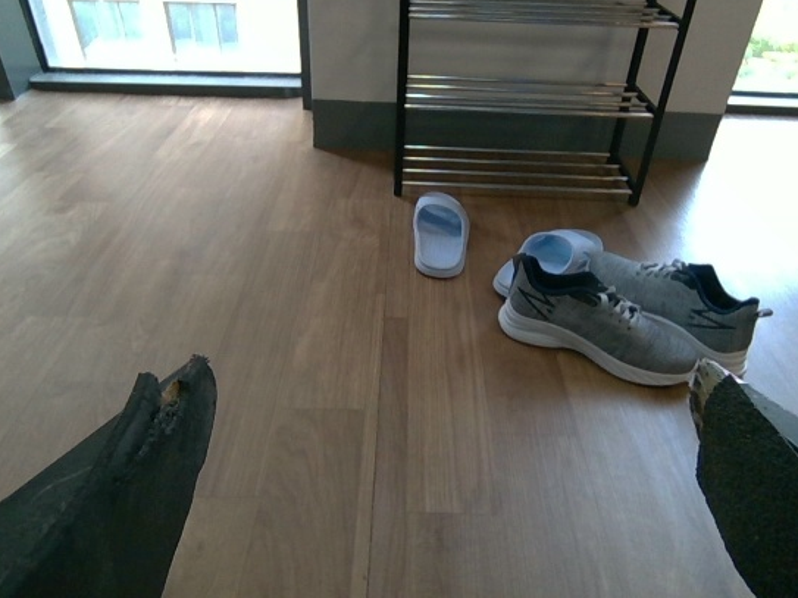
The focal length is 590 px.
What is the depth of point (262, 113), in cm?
160.1
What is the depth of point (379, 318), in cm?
87.8
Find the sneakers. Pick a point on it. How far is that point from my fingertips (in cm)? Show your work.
Where the fingertips would meet: at (445, 377), depth ≈ 10.2 cm
Sneakers: at (598, 325), depth ≈ 76.6 cm
Forward = object depth - fingertip depth = 76.6 - 10.2 = 66.4 cm
Right of the fingertips ≈ 25.8 cm
Down from the fingertips ≈ 7.2 cm
Total distance = sqrt(forward^2 + right^2 + down^2) = sqrt(66.4^2 + 25.8^2 + 7.2^2) = 71.6 cm
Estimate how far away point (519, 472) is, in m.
0.666
